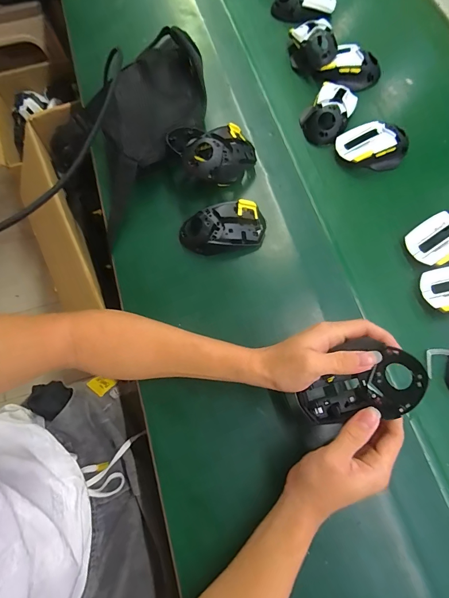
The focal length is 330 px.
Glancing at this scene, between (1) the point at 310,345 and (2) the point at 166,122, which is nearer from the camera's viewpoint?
(1) the point at 310,345

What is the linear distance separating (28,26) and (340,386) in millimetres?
1358

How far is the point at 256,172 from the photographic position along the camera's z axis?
1.657 ft

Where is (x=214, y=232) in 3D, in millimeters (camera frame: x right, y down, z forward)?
(-13, -89, 437)

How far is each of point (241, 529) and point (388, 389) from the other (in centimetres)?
21.7

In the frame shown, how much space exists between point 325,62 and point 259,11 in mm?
222

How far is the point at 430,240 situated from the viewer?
441 millimetres

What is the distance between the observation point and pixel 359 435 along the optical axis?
0.298 m

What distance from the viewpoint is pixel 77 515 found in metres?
0.410

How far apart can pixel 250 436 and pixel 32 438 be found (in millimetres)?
297

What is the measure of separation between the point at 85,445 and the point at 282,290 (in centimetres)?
36.3

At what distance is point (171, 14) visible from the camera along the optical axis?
613mm

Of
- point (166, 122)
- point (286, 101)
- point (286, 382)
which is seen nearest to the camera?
point (286, 382)

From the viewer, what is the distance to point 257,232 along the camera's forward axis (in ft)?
1.495

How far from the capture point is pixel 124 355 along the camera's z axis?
0.363m

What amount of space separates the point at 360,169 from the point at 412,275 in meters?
0.187

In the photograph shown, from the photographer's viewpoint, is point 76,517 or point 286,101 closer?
point 76,517

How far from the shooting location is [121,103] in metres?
0.453

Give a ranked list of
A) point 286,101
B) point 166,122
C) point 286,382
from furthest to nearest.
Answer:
point 286,101
point 166,122
point 286,382

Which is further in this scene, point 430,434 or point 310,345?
point 430,434

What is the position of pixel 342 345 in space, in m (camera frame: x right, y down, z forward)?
(0.116, 0.046, 0.322)

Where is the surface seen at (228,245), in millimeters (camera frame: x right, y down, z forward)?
(5, -73, 448)

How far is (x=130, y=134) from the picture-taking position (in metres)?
0.452
